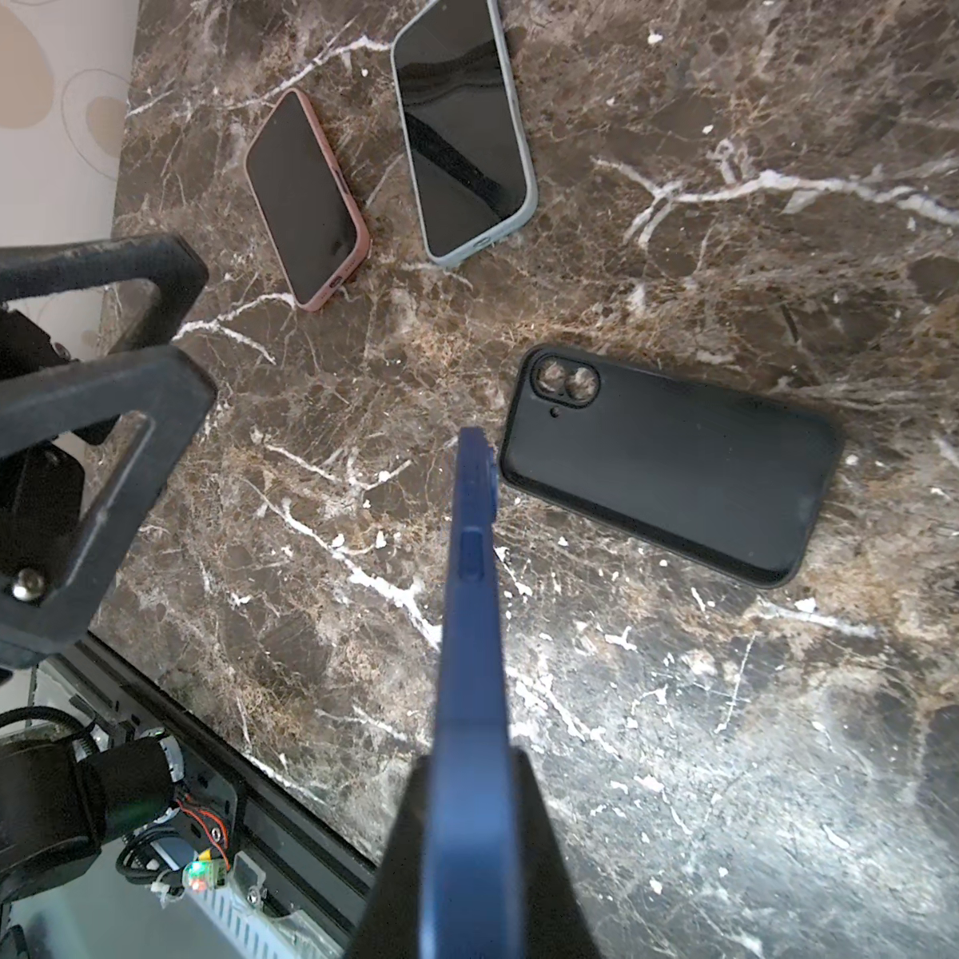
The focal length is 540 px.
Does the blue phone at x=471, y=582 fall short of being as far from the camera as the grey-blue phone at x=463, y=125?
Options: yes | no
yes
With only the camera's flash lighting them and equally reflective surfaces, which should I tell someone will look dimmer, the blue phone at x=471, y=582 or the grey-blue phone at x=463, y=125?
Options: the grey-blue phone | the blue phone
the grey-blue phone
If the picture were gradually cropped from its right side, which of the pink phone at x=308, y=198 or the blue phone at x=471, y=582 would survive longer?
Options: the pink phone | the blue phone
the pink phone
